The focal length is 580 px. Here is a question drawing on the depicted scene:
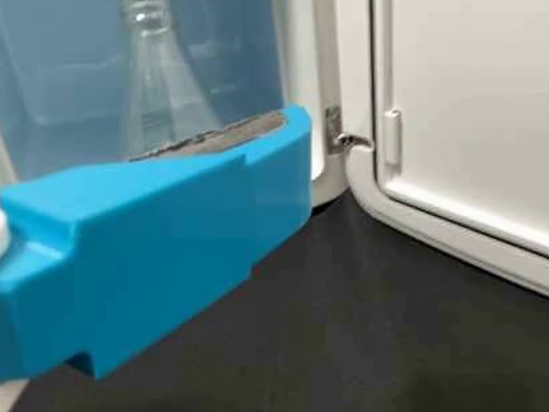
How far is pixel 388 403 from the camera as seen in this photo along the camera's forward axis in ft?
0.896

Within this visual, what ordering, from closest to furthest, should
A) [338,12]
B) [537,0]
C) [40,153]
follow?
[537,0]
[338,12]
[40,153]

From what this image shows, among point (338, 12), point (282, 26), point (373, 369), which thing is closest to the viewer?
point (373, 369)

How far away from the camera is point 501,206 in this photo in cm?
31.3

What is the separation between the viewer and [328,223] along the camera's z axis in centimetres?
40.5

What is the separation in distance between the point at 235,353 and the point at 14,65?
1.171ft

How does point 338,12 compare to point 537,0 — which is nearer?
point 537,0

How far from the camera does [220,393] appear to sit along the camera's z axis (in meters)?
0.295

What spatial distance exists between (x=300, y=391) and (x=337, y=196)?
169 mm

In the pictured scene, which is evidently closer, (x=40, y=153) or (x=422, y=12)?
(x=422, y=12)

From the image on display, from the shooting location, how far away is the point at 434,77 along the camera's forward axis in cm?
31.5

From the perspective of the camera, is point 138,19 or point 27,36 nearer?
point 138,19

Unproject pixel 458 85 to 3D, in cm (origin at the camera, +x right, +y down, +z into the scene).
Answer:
(9.8, -6.5, 30.5)

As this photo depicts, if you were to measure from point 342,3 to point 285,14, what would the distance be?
0.081 meters

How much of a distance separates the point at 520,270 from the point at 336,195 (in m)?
0.146

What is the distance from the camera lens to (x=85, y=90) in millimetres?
553

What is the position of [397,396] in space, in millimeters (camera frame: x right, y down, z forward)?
(58, 90, 275)

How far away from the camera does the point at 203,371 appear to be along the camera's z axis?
30.9cm

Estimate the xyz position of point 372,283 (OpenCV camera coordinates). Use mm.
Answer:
(58, 47, 345)

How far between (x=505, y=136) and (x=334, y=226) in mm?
142

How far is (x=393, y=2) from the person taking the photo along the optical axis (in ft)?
1.041

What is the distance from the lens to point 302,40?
389 millimetres

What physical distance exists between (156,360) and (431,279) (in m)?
0.161
